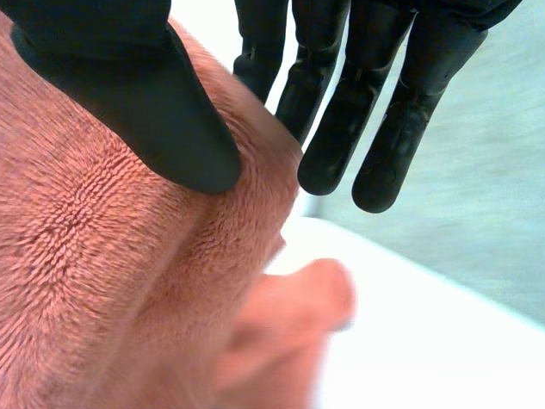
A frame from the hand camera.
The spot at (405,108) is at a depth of 5 inches.
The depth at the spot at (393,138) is 5 inches.
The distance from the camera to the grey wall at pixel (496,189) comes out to 22 inches.
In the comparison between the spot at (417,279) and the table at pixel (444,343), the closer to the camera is the table at pixel (444,343).
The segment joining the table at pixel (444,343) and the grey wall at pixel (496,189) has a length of 12 inches.
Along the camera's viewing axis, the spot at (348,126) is 5 inches out.
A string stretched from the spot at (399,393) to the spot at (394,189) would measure 11 inches.
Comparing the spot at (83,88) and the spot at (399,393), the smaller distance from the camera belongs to the spot at (83,88).
